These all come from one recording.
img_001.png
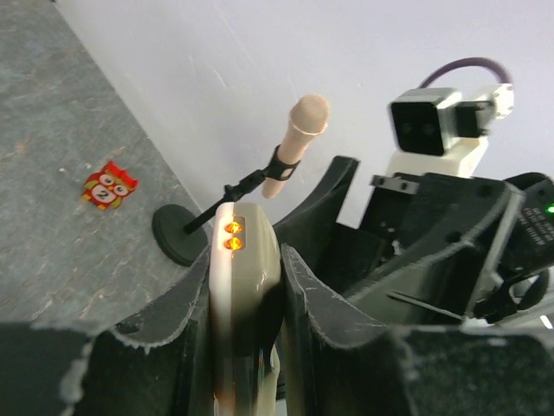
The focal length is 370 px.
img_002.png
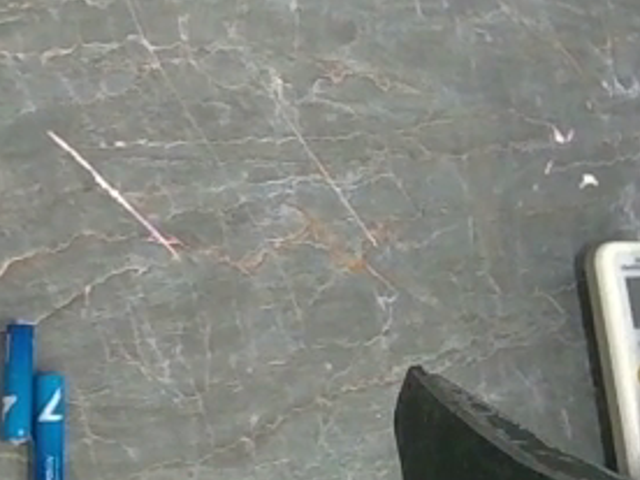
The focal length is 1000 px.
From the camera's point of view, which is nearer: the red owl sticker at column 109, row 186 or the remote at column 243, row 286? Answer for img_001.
Of the red owl sticker at column 109, row 186 and the remote at column 243, row 286, the camera is closer to the remote.

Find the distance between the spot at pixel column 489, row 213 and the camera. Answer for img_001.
The spot at pixel column 489, row 213 has a depth from the camera of 0.198 metres.

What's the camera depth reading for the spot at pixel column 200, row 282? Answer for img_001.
The z-distance from the camera to the spot at pixel column 200, row 282 is 0.106 metres.

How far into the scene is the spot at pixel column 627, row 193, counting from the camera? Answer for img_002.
The estimated depth of the spot at pixel column 627, row 193 from the camera is 0.503 metres.

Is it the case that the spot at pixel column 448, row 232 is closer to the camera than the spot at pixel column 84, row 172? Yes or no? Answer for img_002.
No.

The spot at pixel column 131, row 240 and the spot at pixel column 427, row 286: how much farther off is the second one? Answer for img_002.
The depth offset of the spot at pixel column 427, row 286 relative to the spot at pixel column 131, row 240 is 0.058 metres.

